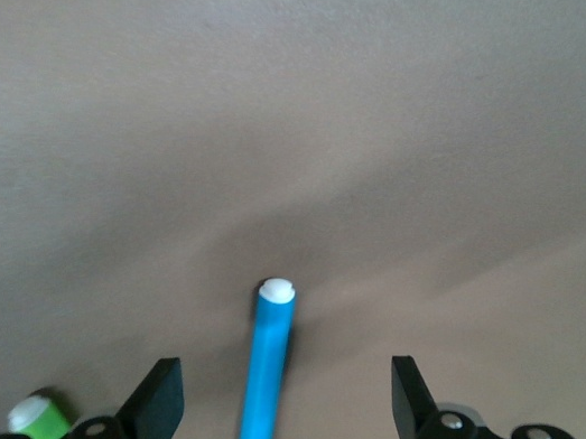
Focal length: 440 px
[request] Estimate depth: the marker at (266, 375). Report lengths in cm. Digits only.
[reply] 18.8
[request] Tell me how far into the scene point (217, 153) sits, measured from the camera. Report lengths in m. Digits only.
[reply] 0.168
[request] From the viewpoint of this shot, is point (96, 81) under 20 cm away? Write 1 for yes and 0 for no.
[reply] 1
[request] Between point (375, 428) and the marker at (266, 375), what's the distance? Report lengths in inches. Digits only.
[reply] 3.0
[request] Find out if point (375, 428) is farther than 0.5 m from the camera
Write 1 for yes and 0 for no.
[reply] 0
